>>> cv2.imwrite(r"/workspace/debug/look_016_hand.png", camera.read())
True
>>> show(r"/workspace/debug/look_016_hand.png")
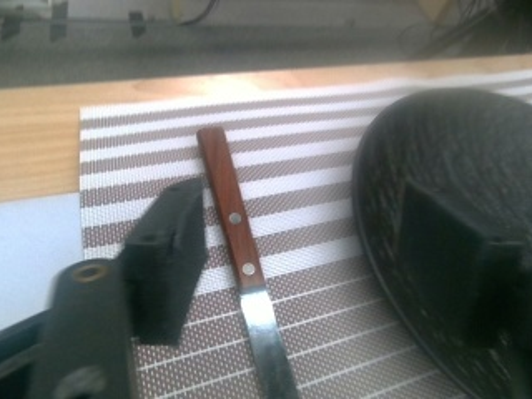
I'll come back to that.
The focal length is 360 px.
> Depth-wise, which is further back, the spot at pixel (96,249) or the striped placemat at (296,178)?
the striped placemat at (296,178)
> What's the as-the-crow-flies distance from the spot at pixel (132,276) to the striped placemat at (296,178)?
0.148 m
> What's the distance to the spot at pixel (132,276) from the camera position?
0.074 m
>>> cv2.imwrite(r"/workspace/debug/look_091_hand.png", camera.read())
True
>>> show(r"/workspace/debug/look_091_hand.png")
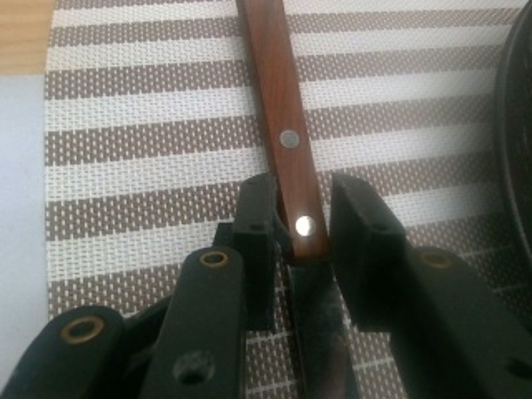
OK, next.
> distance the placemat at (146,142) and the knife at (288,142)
0.044 m
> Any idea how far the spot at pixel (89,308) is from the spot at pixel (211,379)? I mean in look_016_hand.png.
0.107 m
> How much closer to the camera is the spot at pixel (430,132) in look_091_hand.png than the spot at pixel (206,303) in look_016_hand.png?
0.037 m
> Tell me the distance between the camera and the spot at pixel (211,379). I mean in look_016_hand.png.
0.151 m
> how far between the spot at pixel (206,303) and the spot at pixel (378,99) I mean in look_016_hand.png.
0.208 m
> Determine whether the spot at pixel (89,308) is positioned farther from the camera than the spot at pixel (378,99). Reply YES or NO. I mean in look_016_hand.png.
NO
